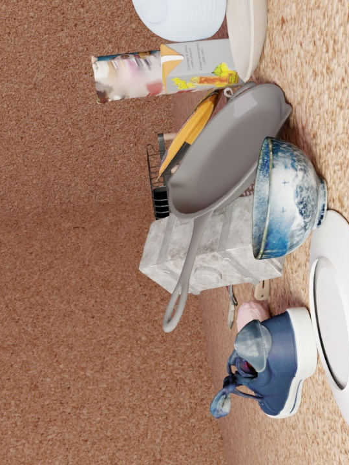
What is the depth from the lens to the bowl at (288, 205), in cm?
55.3
